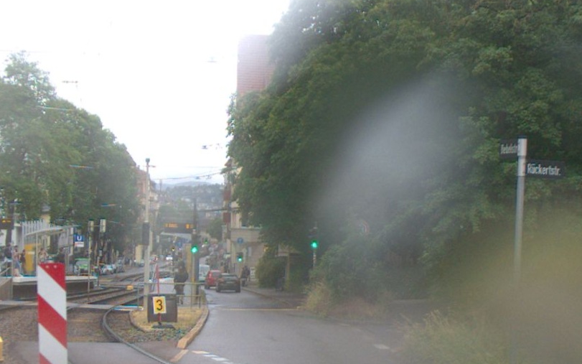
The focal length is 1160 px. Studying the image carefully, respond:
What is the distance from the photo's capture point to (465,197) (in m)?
30.2

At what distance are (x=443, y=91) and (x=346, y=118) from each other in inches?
766

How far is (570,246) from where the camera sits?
33044 millimetres

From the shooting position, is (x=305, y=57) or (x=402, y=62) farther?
(x=305, y=57)

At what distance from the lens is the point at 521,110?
29.7 m

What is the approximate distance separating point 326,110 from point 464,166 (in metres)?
19.6

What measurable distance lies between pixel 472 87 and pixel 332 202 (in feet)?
86.5

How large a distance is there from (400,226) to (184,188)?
82.5 feet

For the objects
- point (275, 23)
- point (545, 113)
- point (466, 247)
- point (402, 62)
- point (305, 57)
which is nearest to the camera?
point (545, 113)

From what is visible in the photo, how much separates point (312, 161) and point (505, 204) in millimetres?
22442

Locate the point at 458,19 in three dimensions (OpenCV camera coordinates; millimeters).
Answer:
(4417, -4065, 31036)

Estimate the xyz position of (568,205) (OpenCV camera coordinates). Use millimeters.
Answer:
(7207, 590, 30228)

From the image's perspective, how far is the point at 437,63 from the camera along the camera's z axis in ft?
99.1

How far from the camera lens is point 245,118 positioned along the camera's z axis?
55.8 meters

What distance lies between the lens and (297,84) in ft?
172

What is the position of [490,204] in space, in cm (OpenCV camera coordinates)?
(503, 56, 2927)

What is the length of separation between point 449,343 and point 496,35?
55.1 ft

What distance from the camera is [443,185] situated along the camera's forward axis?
3033 centimetres

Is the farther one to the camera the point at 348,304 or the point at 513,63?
the point at 348,304

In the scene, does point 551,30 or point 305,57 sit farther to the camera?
point 305,57

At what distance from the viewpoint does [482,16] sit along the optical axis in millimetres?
30402

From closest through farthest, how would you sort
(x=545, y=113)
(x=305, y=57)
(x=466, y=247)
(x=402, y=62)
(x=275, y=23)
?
(x=545, y=113)
(x=402, y=62)
(x=466, y=247)
(x=305, y=57)
(x=275, y=23)

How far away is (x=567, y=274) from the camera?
31.7 meters
